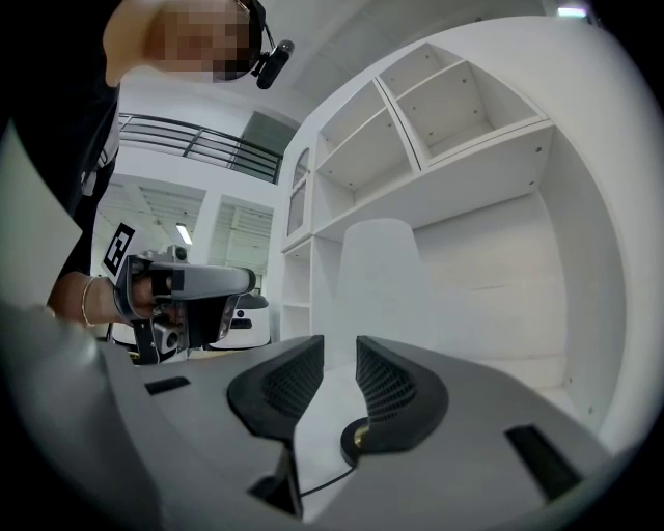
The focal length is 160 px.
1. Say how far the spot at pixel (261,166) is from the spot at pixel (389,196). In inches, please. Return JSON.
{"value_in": 115.8}
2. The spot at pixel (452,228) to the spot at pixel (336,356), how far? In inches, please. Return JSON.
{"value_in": 23.2}
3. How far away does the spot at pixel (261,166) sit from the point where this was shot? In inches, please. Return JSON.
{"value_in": 93.8}
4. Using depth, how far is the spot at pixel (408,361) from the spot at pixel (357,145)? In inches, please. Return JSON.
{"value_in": 26.1}
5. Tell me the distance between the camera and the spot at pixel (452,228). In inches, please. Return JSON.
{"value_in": 16.5}
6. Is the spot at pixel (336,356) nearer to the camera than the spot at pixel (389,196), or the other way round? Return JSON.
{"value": "spot at pixel (389,196)"}
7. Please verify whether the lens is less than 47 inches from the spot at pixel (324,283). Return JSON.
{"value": true}
